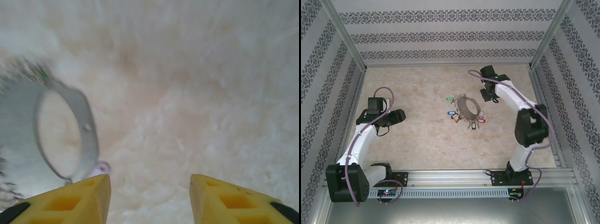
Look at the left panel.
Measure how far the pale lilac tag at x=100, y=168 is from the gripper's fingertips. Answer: Approximately 16.7 cm.
